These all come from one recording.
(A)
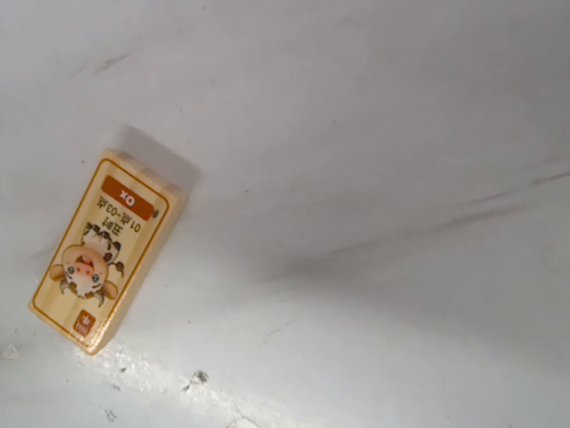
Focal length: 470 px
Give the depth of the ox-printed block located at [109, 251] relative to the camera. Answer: Around 14.6 centimeters.
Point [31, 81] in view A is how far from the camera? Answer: It's 15.6 centimeters away.
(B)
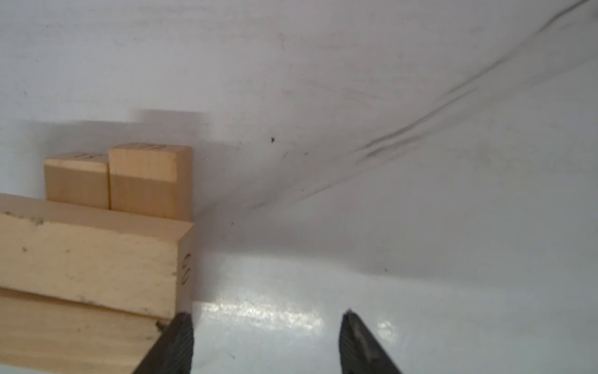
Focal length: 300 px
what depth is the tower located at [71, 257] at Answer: 8.8 centimeters or so.
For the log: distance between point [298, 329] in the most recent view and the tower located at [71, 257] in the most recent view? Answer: approx 8.5 centimeters
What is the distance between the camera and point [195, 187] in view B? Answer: 11.2 centimeters, roughly.
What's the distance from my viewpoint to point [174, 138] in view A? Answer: It's about 15.6 centimeters away.
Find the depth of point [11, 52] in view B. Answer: That's 10.1 centimeters.
